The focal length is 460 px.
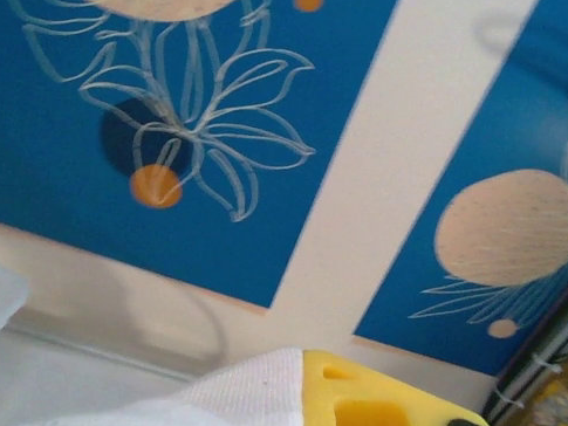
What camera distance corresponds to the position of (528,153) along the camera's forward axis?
1.636ft

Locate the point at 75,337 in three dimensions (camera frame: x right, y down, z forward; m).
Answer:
(-0.297, 0.178, 0.665)

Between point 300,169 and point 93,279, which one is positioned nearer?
point 300,169

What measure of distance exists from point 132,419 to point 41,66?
21.02 inches

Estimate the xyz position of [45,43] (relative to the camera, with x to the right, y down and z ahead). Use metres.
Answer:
(-0.254, -0.180, 0.489)

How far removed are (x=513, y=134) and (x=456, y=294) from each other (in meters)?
0.225

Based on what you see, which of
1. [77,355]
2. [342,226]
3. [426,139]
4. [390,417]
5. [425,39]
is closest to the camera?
[390,417]

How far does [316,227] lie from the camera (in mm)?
570

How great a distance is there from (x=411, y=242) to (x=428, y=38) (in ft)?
0.798

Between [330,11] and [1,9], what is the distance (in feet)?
1.117

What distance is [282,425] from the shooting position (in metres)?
0.064

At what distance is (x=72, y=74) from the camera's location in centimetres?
50.3

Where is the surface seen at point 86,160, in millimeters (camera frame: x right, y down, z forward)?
(-236, -63, 554)

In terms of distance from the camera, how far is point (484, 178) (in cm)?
51.8

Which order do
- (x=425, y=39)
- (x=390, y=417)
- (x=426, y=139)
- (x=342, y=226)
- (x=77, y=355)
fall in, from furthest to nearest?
(x=77, y=355)
(x=342, y=226)
(x=426, y=139)
(x=425, y=39)
(x=390, y=417)

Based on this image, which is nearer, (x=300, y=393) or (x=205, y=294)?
(x=300, y=393)

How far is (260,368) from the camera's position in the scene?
83 mm

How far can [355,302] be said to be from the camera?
62.2 cm

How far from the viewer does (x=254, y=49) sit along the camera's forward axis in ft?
1.544

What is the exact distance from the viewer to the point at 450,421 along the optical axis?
64mm

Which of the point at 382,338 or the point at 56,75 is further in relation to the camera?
the point at 382,338

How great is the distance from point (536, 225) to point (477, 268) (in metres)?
0.089

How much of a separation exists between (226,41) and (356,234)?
0.888 ft
